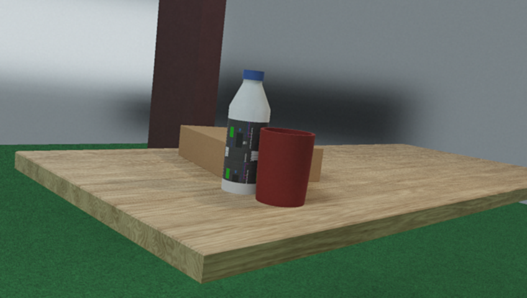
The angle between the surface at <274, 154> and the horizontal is 89 degrees.
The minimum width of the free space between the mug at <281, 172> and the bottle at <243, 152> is 0.4 centimeters.
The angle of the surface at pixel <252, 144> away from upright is 0 degrees.
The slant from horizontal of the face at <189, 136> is 90 degrees.
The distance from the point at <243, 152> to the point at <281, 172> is 7.2 centimeters.
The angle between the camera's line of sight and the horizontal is 8 degrees.
